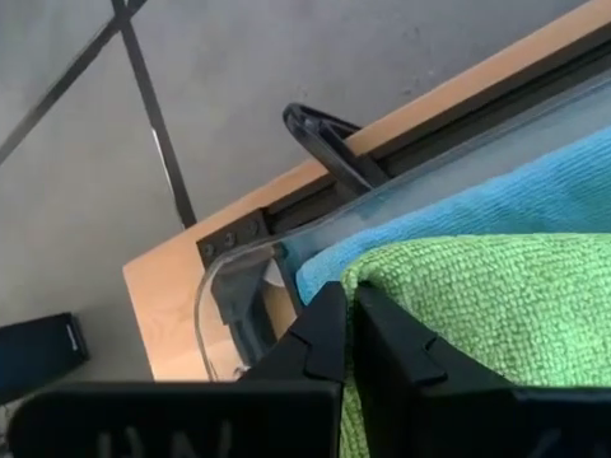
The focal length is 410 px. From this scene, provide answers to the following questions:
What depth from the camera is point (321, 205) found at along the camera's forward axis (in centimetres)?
23.2

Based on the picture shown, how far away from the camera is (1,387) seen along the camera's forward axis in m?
1.70

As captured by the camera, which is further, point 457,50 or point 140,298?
point 457,50

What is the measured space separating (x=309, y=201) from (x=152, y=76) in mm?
1610

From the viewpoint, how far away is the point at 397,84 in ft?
3.70

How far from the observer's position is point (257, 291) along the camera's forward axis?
0.865ft

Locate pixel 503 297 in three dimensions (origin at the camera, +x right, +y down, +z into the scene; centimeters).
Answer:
(5.8, 2.0, 12.0)

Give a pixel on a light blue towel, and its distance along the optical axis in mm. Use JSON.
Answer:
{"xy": [564, 178], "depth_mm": 160}

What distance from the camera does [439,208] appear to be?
18.1 centimetres

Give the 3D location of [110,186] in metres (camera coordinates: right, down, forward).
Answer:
(-0.842, -0.184, 1.786)

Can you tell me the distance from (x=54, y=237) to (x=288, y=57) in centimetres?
151.7

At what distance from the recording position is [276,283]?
253 mm

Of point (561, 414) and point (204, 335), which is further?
point (204, 335)

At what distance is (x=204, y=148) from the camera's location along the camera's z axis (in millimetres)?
1495

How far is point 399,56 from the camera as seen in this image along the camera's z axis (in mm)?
1120

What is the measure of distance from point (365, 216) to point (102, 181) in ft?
6.12

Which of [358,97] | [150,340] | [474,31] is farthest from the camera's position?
[358,97]

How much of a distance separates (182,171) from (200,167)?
0.304ft
